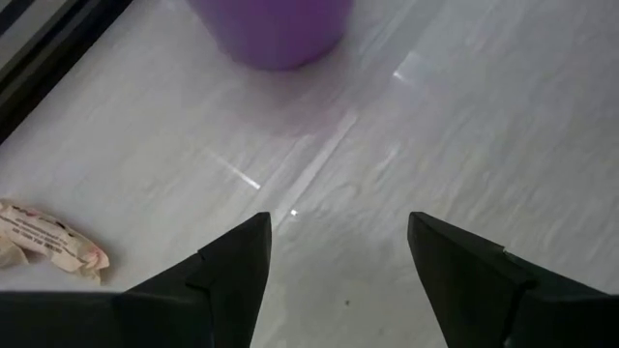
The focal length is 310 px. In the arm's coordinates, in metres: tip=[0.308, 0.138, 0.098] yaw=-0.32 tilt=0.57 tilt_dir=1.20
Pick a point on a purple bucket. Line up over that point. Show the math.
Purple bucket: pixel (276, 34)
Going straight down, the gripper lands at: (323, 239)
Offset right in the picture ≈ -0.029 m
Offset up in the picture ≈ 0.113 m
Picture right, in the arm's axes = (cos(yaw), sin(yaw)) = (cos(-0.32), sin(-0.32)) = (0.949, -0.315)
Picture up, in the arm's axes = (-sin(yaw), cos(yaw)) = (0.315, 0.949)
Move = offset right · picture right + offset up · picture up = -0.029 · (0.949, -0.315) + 0.113 · (0.315, 0.949) = (0.008, 0.116) m
New position = tip + move = (0.308, 0.138) + (0.008, 0.116) = (0.316, 0.254) m
Length of the move = √(0.008² + 0.116²) = 0.116 m
Already lined up (within 0.02 m)? 0.116 ≥ 0.02, so no
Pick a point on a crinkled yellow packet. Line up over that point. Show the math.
Crinkled yellow packet: pixel (33, 230)
Going straight down, the gripper lands at: (323, 239)
Offset right in the picture ≈ -0.182 m
Offset up in the picture ≈ 0.005 m
Picture right, in the arm's axes = (cos(yaw), sin(yaw)) = (cos(-0.32), sin(-0.32)) = (0.949, -0.315)
Picture up, in the arm's axes = (-sin(yaw), cos(yaw)) = (0.315, 0.949)
Move = offset right · picture right + offset up · picture up = -0.182 · (0.949, -0.315) + 0.005 · (0.315, 0.949) = (-0.171, 0.062) m
New position = tip + move = (0.308, 0.138) + (-0.171, 0.062) = (0.137, 0.200) m
Length of the move = √((-0.171)² + 0.062²) = 0.182 m
Already lined up (within 0.02 m)? 0.182 ≥ 0.02, so no
